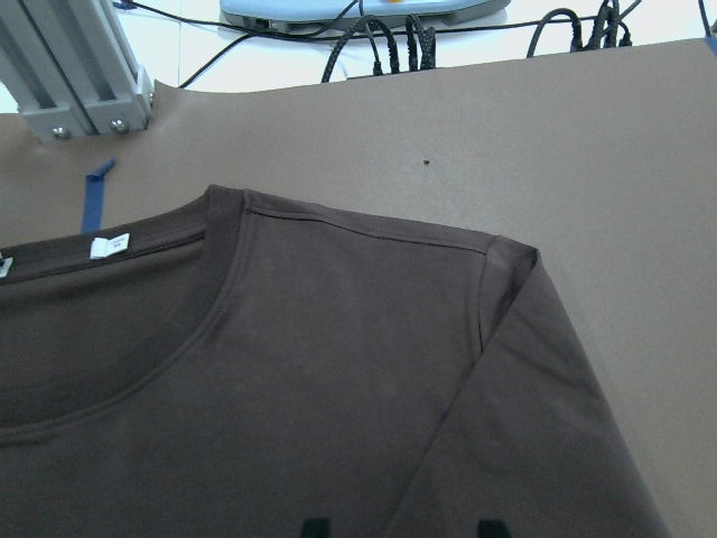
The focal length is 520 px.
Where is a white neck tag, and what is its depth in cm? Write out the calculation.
Pixel: (103, 247)
Edge pixels: (91, 249), (127, 244)
Apparent size = sqrt((127 - 91)^2 + (249 - 244)^2) = 36 px
Physical size ≈ 1.9 cm
Depth = focal length * physical size / apparent size = 520 * 1.9 / 36 = 27.4 cm
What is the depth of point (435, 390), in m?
0.23
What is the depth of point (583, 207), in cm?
28.0
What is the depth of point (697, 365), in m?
0.23
